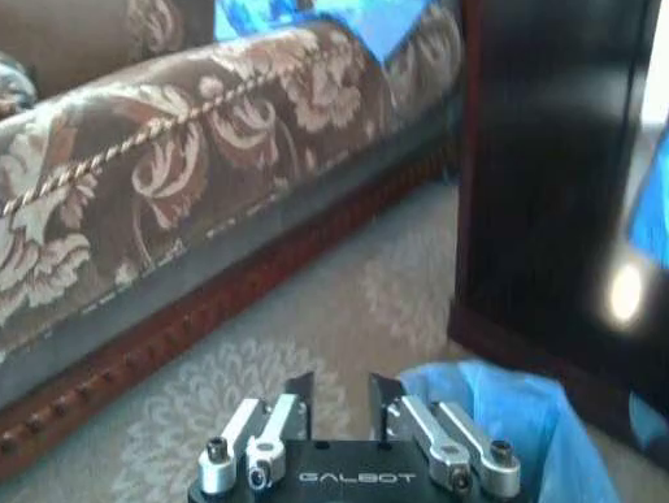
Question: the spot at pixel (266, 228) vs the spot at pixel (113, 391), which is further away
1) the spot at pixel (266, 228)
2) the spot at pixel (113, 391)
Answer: 1

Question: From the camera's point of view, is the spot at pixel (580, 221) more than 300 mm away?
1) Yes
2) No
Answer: 1

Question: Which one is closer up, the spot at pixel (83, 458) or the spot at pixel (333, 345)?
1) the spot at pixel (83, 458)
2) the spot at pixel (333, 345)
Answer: 1

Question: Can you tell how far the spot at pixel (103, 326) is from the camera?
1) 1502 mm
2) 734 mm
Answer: 2

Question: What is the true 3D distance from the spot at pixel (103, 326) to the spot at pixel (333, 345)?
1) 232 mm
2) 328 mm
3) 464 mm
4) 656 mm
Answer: 3

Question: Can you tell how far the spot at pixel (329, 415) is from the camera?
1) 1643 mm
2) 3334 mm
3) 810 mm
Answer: 3

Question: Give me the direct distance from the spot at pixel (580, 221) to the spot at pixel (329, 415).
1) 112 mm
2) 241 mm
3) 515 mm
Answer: 3

